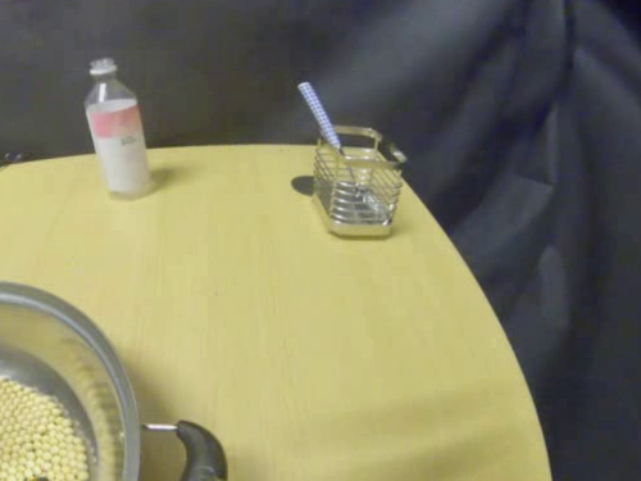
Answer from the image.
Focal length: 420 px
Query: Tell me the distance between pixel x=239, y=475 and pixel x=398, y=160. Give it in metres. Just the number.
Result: 0.353
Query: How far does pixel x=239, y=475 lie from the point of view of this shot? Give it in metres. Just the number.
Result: 0.218
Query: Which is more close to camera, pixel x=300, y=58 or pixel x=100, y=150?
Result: pixel x=100, y=150
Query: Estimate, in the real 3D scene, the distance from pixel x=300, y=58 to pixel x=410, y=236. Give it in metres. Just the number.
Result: 0.326
